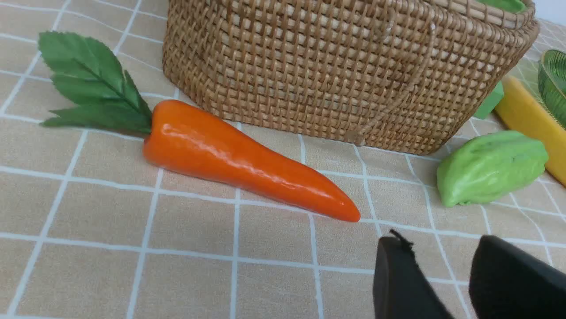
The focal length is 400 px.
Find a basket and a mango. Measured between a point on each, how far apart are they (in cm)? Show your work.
Basket: at (370, 73), depth ~ 27.1 cm
Mango: at (496, 164), depth ~ 28.1 cm
Offset in the image plane ~ 10.9 cm
Depth offset = 28.1 - 27.1 = 1.0 cm
Straight-line distance = sqrt(offset in the image plane**2 + depth offset**2) = sqrt(10.9**2 + 1.0**2) = 10.9 cm
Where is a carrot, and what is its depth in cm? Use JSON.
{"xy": [195, 145], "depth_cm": 22.5}
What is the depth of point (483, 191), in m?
0.284
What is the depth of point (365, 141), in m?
0.316
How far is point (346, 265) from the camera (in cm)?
23.4
